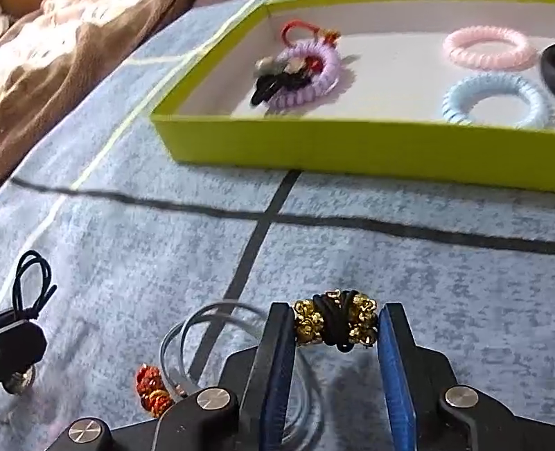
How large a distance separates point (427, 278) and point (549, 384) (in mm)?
57

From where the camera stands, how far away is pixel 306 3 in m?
0.281

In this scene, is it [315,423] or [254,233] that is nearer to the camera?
[315,423]

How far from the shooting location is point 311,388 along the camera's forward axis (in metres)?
0.131

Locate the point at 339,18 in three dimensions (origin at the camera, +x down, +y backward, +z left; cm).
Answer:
(-14.8, -27.7, -4.1)

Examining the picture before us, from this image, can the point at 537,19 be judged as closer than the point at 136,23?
Yes

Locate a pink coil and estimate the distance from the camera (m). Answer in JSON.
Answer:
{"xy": [488, 47], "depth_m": 0.223}

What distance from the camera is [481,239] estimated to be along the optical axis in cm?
14.5

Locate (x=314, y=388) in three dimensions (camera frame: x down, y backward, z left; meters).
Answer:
(0.053, -0.131, -0.011)

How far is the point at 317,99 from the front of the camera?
0.235m

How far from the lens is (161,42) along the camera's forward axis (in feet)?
1.298

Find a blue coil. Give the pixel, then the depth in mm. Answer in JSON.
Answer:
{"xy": [495, 100], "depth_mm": 189}

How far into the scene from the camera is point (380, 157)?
0.172 m

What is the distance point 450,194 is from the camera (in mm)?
163

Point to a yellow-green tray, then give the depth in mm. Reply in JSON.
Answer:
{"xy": [432, 149], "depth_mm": 157}

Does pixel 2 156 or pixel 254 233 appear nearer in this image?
pixel 254 233

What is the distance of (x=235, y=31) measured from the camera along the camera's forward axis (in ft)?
0.903

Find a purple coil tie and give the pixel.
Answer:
[304,77]

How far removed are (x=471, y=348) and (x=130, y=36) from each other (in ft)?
2.486

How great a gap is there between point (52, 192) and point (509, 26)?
0.329 metres

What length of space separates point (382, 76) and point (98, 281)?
0.626 feet
